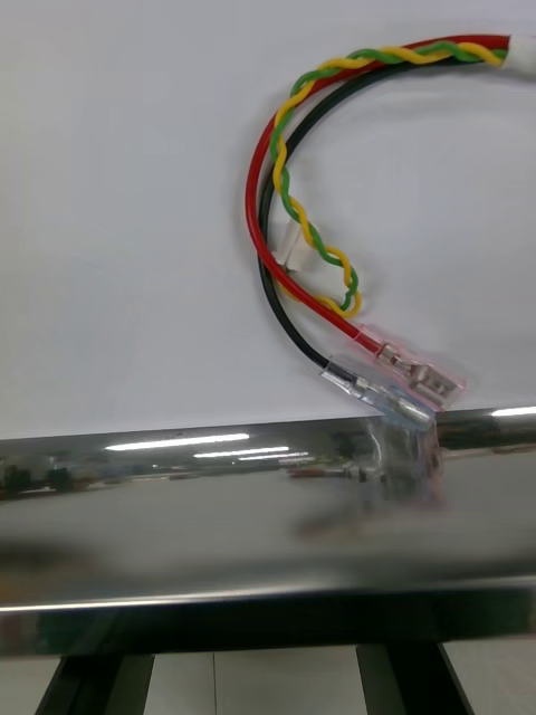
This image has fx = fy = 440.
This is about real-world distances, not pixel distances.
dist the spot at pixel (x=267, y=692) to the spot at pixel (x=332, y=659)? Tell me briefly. Roughly 0.8 inches.
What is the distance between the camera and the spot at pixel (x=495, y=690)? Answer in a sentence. The spot at pixel (x=495, y=690) sits about 4.1 inches away.
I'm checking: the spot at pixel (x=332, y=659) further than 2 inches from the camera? yes
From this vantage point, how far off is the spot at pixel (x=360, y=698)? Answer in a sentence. The depth is 4.2 inches.
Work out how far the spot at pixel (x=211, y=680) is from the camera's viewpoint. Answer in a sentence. Its depth is about 4.3 inches.
